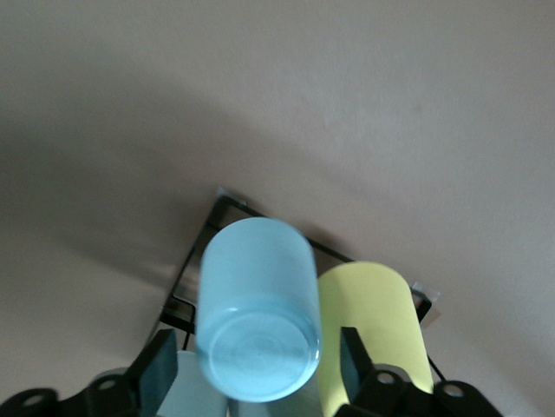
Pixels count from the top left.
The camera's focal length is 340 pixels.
1. From the camera, how far is the yellow tumbler at 373,326, in centimetres?
18.7 centimeters
2. Tell me whether point 217,307 is closer to the camera than point 76,243. Write 1 for yes and 0 for no.
1
3. Compute the depth of the light blue cup at 257,312 in camera coordinates. [centimetres]
15.6 centimeters
4. What is the distance between the light blue cup at 257,312 and the yellow tumbler at 373,326, measured point to point, in centimetres?
7.2 centimeters
